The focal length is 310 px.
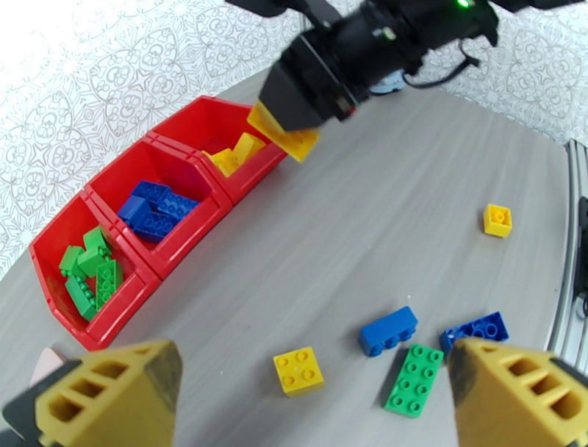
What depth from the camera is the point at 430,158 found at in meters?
0.421

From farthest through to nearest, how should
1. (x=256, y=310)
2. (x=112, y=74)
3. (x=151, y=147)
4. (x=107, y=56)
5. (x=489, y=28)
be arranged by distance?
(x=112, y=74)
(x=107, y=56)
(x=151, y=147)
(x=256, y=310)
(x=489, y=28)

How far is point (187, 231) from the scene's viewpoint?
0.314m

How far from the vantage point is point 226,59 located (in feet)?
2.000

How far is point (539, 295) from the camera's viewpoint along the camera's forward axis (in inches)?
10.37

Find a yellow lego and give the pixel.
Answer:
(285, 137)

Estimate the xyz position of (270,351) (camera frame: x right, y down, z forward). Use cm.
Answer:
(-3.6, 12.7, 26.4)

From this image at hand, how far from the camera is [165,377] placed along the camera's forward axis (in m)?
0.079

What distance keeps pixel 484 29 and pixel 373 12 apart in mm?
76

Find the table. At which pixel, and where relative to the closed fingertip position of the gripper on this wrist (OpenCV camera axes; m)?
(382, 220), offset (0.084, -0.041, 0.263)

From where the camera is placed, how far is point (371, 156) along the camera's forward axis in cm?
43.2

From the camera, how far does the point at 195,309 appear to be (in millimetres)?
295

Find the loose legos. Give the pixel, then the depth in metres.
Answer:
[388,331], 0.236 metres

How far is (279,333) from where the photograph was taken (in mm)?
275

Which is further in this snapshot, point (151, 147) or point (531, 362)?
point (151, 147)

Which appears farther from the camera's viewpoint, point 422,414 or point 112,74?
point 112,74

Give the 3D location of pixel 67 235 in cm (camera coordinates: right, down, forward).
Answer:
(-32.7, 2.9, 31.4)

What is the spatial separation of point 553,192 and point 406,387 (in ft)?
1.258

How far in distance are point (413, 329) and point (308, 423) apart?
0.404 feet

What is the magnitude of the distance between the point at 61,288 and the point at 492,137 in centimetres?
68.9
